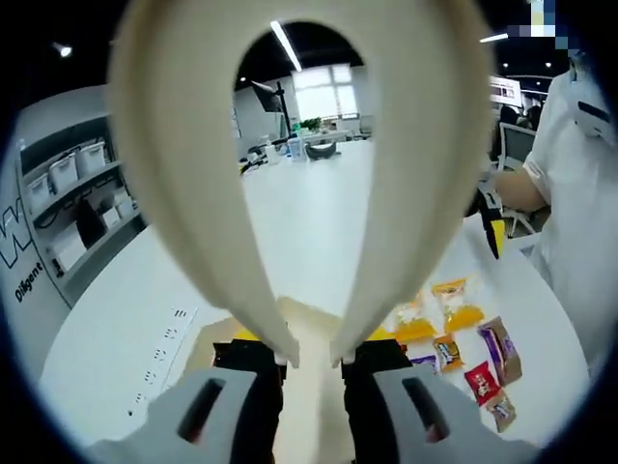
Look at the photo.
Query: Note to self: check how much farther the spot at pixel <350, 193> is from the camera than the spot at pixel <349, 359>. [cm] Answer in JSON.
Result: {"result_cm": 48.0}
Query: How far from the camera would you say the spot at pixel <266, 244> is in cm? Answer in JSON.
Result: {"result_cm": 40.1}
Query: Is the spot at pixel <329, 151> at a shallower depth than the spot at pixel <159, 246>? Answer in JSON.
Result: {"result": false}
